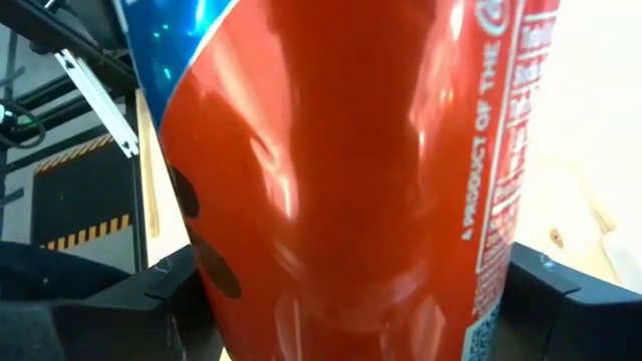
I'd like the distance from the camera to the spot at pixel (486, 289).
6.6 centimeters
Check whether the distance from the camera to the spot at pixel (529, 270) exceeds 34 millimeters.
yes
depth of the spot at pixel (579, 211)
29.9 centimeters
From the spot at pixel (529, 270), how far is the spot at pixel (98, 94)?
46.4 centimeters
